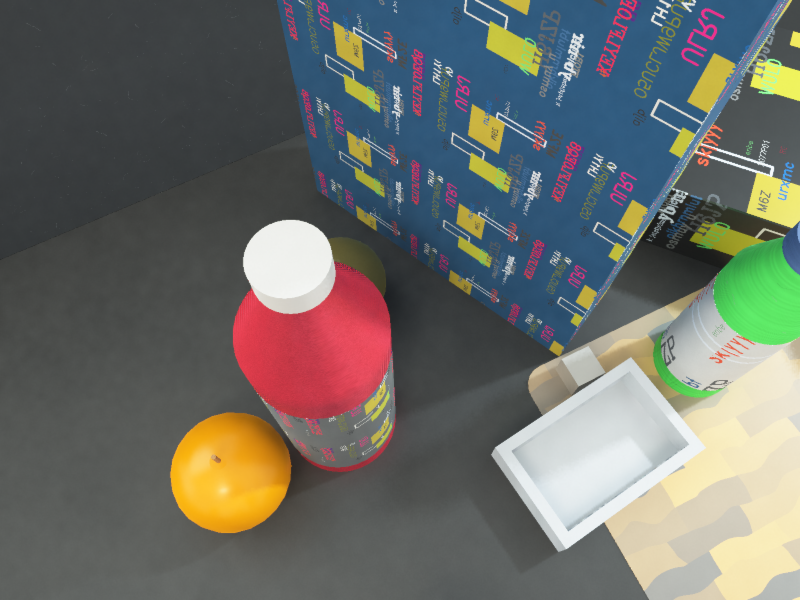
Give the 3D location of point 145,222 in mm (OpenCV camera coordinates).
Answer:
(-181, -55, 483)

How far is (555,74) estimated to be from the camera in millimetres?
253

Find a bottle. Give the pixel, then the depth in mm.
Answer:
(316,347), 255 mm

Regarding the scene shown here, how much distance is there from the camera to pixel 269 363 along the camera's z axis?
0.264 m

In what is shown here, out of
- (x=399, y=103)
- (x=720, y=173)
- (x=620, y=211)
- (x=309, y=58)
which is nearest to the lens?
(x=620, y=211)

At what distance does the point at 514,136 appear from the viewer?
29.6 cm

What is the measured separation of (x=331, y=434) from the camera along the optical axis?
32.1 centimetres

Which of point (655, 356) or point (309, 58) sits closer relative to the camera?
point (309, 58)

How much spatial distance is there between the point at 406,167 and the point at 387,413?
0.137 m

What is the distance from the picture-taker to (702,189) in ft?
1.358

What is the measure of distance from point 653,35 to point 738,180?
0.241 meters

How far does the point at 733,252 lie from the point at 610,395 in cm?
12.6

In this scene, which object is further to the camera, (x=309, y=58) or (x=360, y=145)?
(x=360, y=145)

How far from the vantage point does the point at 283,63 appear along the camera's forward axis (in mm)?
656

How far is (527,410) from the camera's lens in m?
0.424

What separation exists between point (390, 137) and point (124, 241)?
223mm

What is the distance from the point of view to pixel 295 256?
0.230m

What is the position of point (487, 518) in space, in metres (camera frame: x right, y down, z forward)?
(0.051, 0.128, 0.398)
